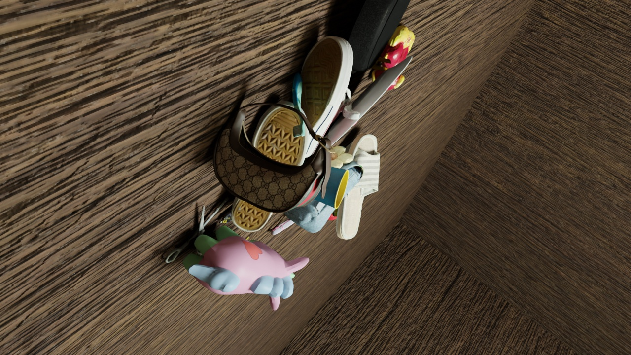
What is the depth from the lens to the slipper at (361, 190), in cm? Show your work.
Opposite edges: (369, 134), (351, 238)
Real size across the line of sight ≈ 26.5 cm
Size in the image = √((369 - 351)² + (238 - 134)²) = 106 px
Focal length ≈ 450 px
Distance = focal length × real size / size in the image = 450 × 26.5 / 106 = 112.5 cm
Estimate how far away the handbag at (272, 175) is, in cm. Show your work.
Opposite edges: (213, 161), (329, 161)
Real size across the line of sight ≈ 15.8 cm
Size in the image = 329 - 213 = 116 px
Distance = focal length × real size / size in the image = 450 × 15.8 / 116 = 61.3 cm
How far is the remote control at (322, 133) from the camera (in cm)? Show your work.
Opposite edges: (339, 108), (306, 158)
Real size across the line of sight ≈ 12.2 cm
Size in the image = √((339 - 306)² + (158 - 108)²) = 60 px
Distance = focal length × real size / size in the image = 450 × 12.2 / 60 = 91.5 cm
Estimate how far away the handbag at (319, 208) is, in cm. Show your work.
Opposite edges: (294, 223), (361, 167)
Real size across the line of sight ≈ 18.6 cm
Size in the image = √((361 - 294)² + (223 - 167)²) = 87 px
Distance = focal length × real size / size in the image = 450 × 18.6 / 87 = 96.2 cm
